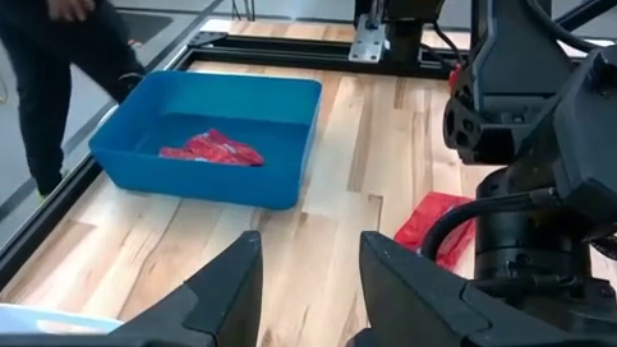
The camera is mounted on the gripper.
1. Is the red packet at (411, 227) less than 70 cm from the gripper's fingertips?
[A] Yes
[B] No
[A] Yes
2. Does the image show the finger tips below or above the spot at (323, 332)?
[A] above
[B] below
[A] above
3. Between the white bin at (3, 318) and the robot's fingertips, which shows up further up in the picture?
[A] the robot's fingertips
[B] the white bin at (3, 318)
[A] the robot's fingertips
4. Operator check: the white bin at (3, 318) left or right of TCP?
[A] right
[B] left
[B] left
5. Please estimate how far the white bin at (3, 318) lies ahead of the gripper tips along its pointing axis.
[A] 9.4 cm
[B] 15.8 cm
[B] 15.8 cm
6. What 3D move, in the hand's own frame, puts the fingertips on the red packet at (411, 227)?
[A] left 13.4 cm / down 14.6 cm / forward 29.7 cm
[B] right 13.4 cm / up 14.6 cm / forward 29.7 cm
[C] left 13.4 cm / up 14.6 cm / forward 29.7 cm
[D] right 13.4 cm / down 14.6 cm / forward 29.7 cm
[D] right 13.4 cm / down 14.6 cm / forward 29.7 cm
